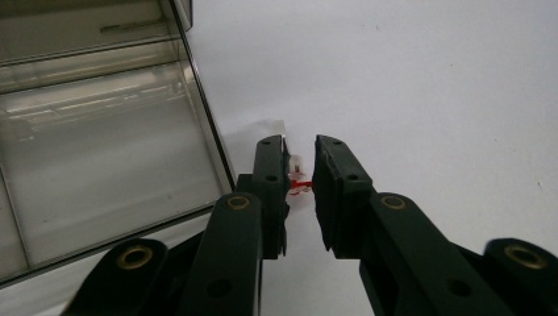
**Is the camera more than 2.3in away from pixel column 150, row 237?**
Yes

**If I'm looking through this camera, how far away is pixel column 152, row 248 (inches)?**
Around 2.4in

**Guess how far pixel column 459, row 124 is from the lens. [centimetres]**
Around 17.0cm

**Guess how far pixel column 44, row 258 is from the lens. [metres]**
Around 0.101m

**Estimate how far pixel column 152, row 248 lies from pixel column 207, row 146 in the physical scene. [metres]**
Around 0.068m

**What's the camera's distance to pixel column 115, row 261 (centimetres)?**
Around 5.7cm

